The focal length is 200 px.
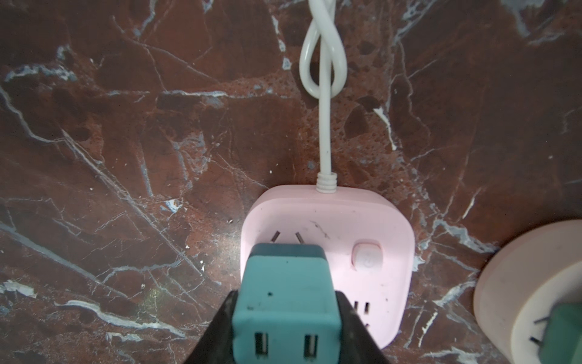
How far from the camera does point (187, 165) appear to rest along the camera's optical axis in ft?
0.473

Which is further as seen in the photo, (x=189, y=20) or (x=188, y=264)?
(x=188, y=264)

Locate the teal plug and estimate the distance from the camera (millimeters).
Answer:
(285, 284), 88 millimeters

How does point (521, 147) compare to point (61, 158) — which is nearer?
point (521, 147)

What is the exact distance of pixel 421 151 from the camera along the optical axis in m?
0.126

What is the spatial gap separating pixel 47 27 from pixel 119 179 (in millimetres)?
98

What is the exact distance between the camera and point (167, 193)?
0.151m

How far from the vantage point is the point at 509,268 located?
125 mm

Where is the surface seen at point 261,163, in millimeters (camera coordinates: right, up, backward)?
(-15, 13, -138)

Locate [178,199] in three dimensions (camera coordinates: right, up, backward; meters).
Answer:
(-0.077, -0.011, -0.151)

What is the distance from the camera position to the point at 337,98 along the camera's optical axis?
123mm

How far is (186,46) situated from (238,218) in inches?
4.28

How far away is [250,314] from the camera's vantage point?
0.076m

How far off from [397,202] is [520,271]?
2.96 inches

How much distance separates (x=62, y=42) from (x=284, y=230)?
18.2 centimetres

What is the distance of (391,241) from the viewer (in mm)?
112

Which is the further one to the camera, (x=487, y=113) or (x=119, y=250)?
(x=119, y=250)

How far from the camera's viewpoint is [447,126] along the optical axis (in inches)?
4.77
